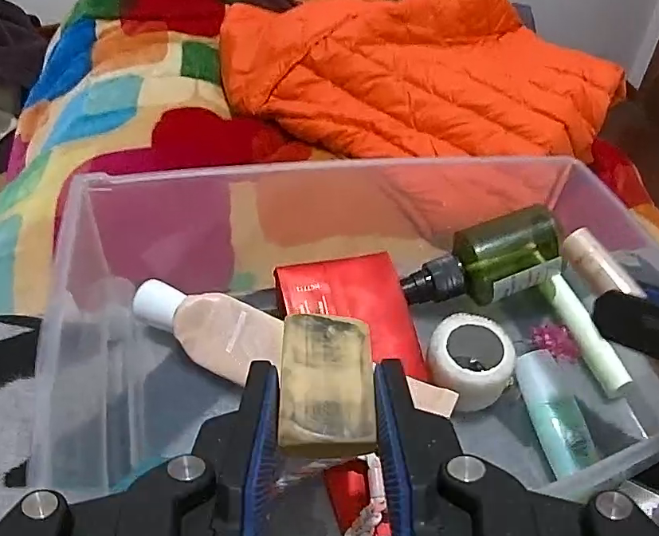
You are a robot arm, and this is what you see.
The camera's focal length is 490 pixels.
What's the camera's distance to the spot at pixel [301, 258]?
23.6 centimeters.
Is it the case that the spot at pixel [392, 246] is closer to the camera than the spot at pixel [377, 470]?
No.
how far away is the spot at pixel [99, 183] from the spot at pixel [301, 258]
10.1 centimeters.
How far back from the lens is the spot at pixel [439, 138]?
47.6 centimeters.
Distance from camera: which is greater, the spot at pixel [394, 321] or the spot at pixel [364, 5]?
The spot at pixel [364, 5].
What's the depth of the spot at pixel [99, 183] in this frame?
18.3 centimeters.
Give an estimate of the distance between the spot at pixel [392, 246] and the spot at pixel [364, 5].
41.6 centimeters.
